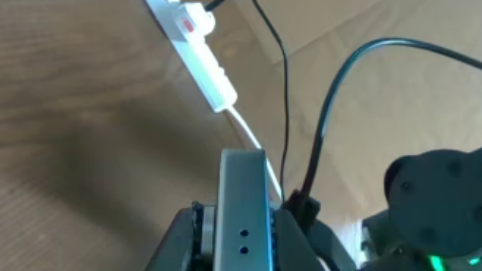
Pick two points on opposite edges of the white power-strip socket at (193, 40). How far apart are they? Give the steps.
Physical span ≈ 5.6 cm
Endpoints: (178, 51), (211, 30)
Span in pixels = √((211 − 178)² + (51 − 30)²) = 39 px
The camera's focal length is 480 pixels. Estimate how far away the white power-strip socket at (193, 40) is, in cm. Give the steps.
Depth = focal length × physical span ÷ span in pixels = 480 × 5.6 ÷ 39 = 68.9 cm
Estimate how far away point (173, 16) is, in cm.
66.1
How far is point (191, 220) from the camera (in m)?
0.09
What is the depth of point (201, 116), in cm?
63.7
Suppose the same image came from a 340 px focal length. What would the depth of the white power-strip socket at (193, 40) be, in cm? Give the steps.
Depth = focal length × physical span ÷ span in pixels = 340 × 5.6 ÷ 39 = 48.8 cm
